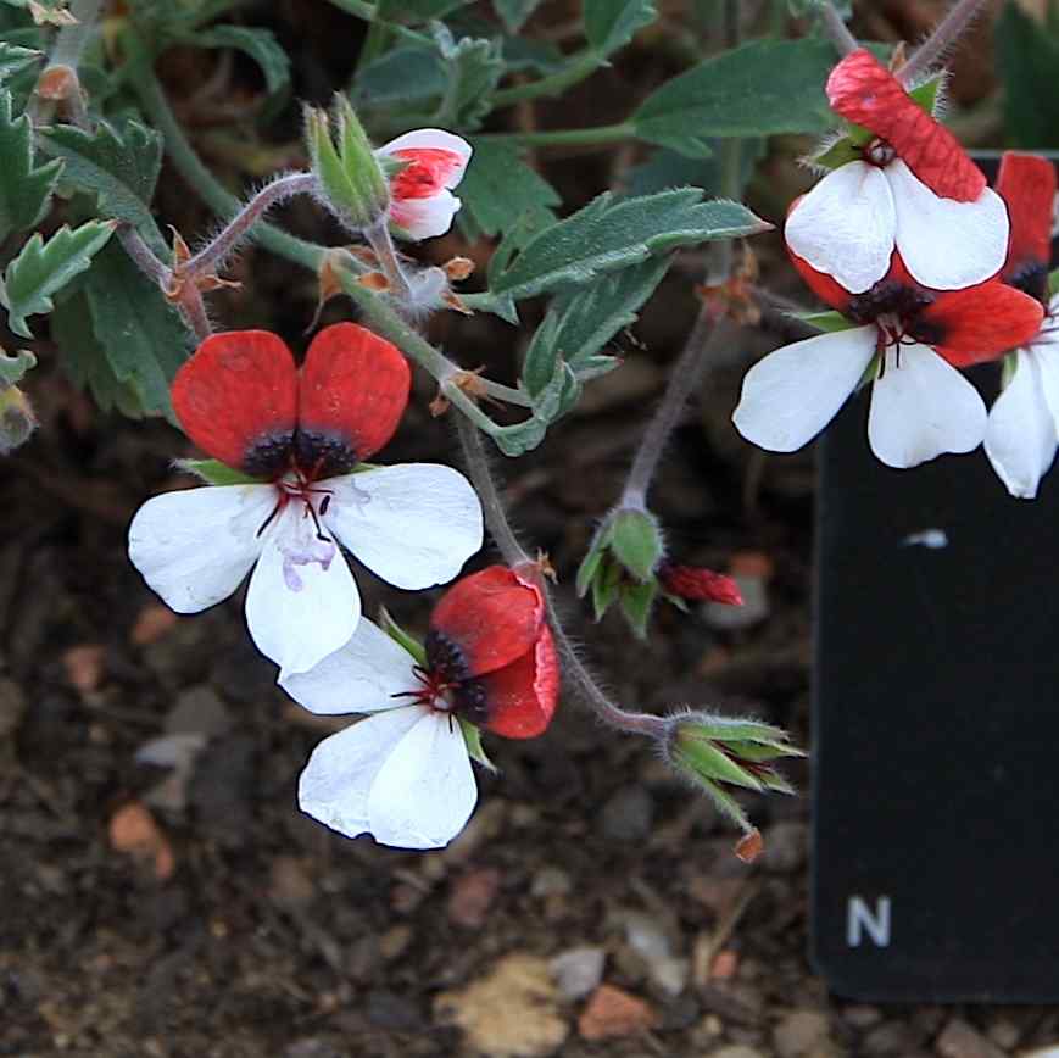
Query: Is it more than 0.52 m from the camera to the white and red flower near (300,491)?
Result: no
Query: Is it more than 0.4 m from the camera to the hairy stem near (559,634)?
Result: no
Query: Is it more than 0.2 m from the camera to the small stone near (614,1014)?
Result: yes
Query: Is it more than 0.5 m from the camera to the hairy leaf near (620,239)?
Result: no
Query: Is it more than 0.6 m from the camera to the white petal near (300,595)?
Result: no
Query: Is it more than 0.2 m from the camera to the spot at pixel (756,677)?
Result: yes
